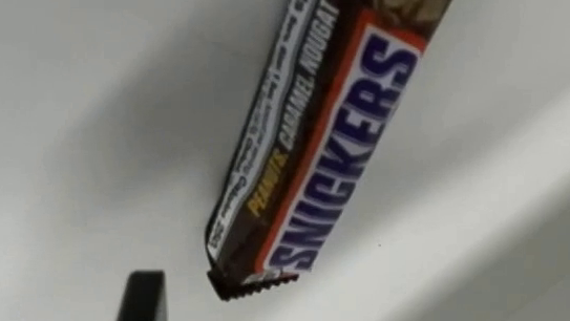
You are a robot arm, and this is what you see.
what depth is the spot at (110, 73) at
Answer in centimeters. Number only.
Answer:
16.2
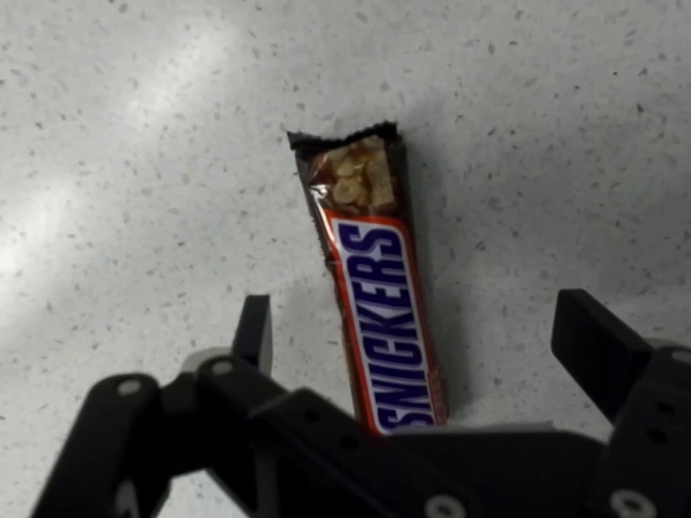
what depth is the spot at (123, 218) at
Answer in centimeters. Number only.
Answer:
18.0
